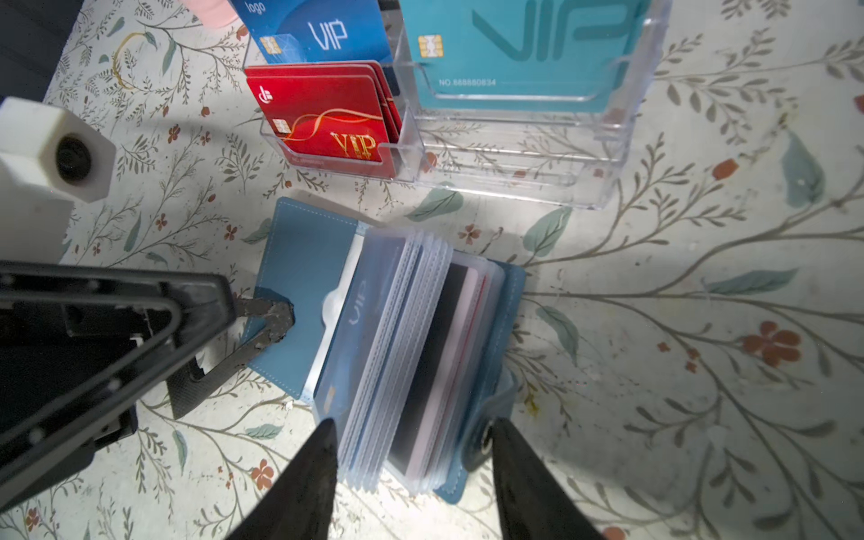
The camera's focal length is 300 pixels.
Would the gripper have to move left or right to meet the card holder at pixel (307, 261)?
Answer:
left
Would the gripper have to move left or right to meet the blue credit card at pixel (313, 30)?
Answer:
left
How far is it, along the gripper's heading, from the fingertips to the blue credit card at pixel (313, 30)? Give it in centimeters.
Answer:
13 centimeters
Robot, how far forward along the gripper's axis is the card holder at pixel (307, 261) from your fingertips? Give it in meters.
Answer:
0.10 meters
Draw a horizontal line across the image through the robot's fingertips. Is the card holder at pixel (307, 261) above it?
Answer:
yes
